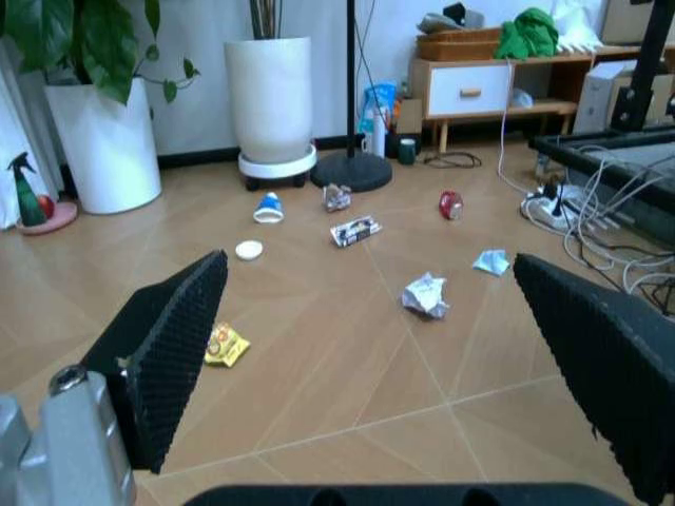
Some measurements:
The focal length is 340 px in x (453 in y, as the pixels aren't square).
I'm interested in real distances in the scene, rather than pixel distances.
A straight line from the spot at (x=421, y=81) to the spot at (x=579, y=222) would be 1.00 m long.
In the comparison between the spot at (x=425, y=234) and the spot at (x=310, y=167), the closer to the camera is the spot at (x=425, y=234).
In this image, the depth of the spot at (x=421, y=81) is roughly 1.88 m.
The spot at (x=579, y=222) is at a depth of 1.22 m.
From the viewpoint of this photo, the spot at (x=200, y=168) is 1.92 m away.
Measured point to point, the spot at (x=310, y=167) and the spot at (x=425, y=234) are 0.66 m apart.
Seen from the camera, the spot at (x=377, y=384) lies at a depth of 0.76 m.
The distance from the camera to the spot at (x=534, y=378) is 0.76 m.
